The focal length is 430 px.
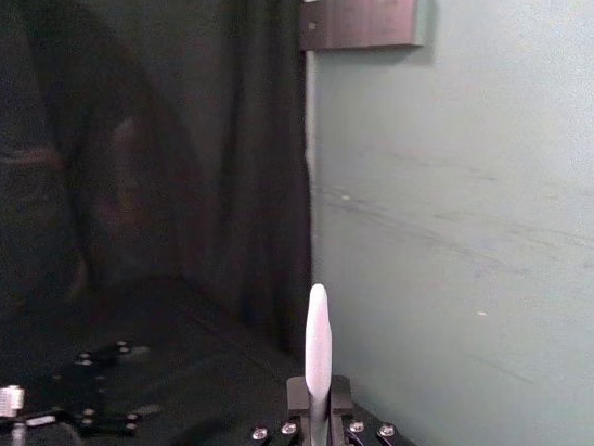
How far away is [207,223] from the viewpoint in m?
0.972

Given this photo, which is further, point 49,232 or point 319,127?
point 319,127

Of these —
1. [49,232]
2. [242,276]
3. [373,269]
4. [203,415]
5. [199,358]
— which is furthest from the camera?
[242,276]

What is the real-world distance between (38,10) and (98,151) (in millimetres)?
250

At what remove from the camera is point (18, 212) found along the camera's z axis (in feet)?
2.523

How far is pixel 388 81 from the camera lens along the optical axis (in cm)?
80.1

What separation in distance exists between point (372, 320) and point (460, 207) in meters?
0.346

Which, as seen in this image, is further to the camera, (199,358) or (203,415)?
(199,358)

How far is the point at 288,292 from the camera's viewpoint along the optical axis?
1.045 metres

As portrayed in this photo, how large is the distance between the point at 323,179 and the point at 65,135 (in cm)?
53.3

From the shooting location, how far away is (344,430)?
135 mm

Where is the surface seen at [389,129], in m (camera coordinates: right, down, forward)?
(0.177, -0.178, 0.822)

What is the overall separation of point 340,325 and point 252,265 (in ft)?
0.860

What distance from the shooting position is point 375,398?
1.013m

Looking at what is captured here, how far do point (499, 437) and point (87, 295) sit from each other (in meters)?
0.867

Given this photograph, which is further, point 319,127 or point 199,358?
point 319,127

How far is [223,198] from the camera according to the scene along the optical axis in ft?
3.159

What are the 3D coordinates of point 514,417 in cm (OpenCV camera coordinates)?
(39.0, 34.9, 76.1)

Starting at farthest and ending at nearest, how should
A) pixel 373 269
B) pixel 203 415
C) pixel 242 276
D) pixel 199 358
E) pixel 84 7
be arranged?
pixel 242 276
pixel 373 269
pixel 84 7
pixel 199 358
pixel 203 415

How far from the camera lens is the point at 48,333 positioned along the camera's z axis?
2.504ft

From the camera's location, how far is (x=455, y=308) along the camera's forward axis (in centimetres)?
80.1

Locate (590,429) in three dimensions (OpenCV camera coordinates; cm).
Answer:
(46.4, 32.7, 67.4)

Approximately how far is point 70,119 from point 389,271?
2.253 feet
